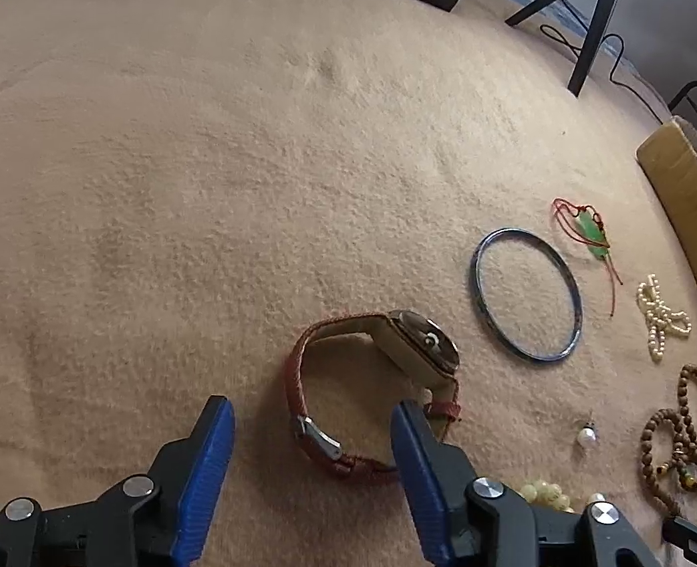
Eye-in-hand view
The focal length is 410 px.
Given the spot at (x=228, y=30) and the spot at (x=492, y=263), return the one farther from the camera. It's the spot at (x=228, y=30).
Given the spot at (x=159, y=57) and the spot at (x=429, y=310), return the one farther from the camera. It's the spot at (x=159, y=57).
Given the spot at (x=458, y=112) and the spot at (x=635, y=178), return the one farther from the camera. It's the spot at (x=635, y=178).
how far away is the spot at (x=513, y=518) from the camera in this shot Close to 2.6 inches.
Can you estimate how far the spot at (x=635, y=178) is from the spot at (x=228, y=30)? Around 13.9 inches.
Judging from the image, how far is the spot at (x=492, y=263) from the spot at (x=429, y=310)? About 1.8 inches apart.
